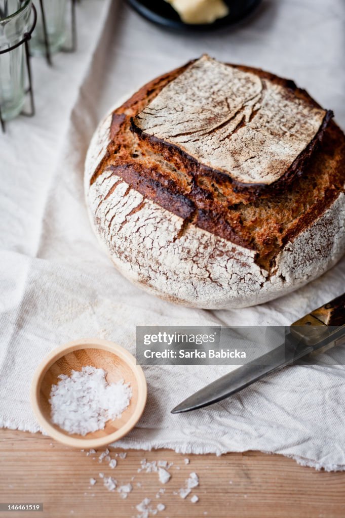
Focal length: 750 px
Operator: need width of the wooden bowl at [76, 362]
(a) 8.0 cm (b) 14.1 cm (c) 4.5 cm (d) 2.6 cm
Robot: a
